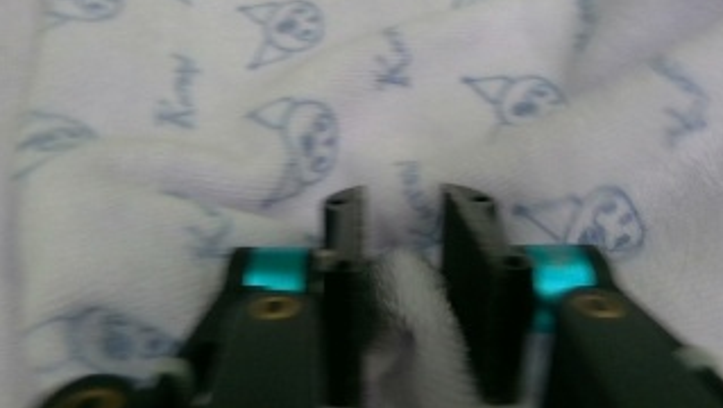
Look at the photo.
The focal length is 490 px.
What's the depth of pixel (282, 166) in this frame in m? 0.159 m.
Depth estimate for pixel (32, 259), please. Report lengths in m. 0.125 m.
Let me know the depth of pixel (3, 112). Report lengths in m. 0.170 m.
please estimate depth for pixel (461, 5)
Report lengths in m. 0.176 m.
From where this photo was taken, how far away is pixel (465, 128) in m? 0.160 m.
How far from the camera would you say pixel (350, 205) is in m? 0.110 m.
